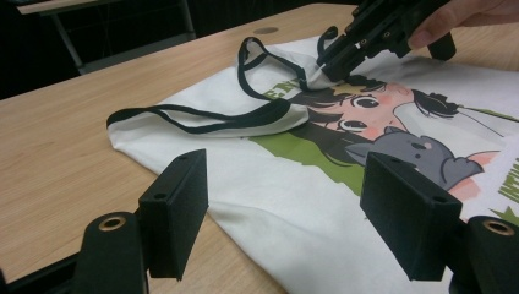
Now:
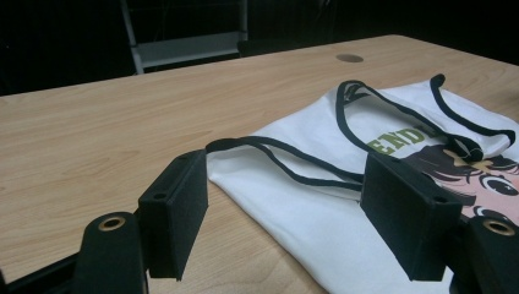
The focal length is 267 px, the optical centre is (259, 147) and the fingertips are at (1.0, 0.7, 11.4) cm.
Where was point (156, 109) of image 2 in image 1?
[74, 106]
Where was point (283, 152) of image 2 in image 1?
[180, 113]
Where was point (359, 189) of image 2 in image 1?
[238, 126]
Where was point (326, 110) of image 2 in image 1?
[230, 74]
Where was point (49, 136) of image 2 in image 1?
out of view
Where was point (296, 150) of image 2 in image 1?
[192, 109]
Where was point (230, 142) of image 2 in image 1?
[130, 112]
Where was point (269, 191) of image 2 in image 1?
[167, 146]
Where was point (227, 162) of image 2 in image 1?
[131, 131]
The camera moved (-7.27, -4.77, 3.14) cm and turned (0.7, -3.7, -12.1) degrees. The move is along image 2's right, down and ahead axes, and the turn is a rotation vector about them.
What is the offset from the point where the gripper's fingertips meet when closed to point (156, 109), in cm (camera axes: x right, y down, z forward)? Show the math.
In image 1: (74, 106)
Lens distortion: small
Without the rotation = (74, 106) rotated by (-0.7, 3.7, 12.1) degrees = (110, 76)
Shift in x = 110 - 156 = -46 px
Pixels from centre = 110 - 259 = -149 px
Depth = (focal length * move right - pixels from centre * move ahead) / shift = (267 * (-7.27) - (-149) * 3.14) / (-46) = (-1941.09 - (-467.86)) / (-46) = -1473.23 / (-46) = 32.0 cm
Right of the camera ≈ -12.5 cm
Down from the camera ≈ -4.6 cm
Offset = (right, down, depth) - fingertips = (-12.5, -4.6, 32.0) - (1.0, 0.7, 11.4) = (-13.5, -5.3, 20.6) cm
Between the fingers? no
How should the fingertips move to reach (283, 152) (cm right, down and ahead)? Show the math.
In image 1: (180, 113)
Lens distortion: small
Without the rotation = (180, 113) rotated by (-0.7, 3.7, 12.1) degrees = (207, 103)
Shift in x = 207 - 283 = -76 px
Pixels from centre = 207 - 259 = -52 px
Depth = (focal length * move right - pixels from centre * move ahead) / shift = (267 * (-7.27) - (-52) * 3.14) / (-76) = (-1941.09 - (-163.28)) / (-76) = -1777.81 / (-76) = 23.4 cm
Right of the camera = (x - centre x) * depth / focal length = (283 - 259) * 23.4 / 267 = 2.1 cm
Down from the camera = (y - centre y) * depth / focal length = (152 - 147) * 23.4 / 267 = 0.4 cm
Offset = (right, down, depth) - fingertips = (2.1, 0.4, 23.4) - (1.0, 0.7, 11.4) = (1.1, -0.3, 12.0) cm
Between the fingers? no
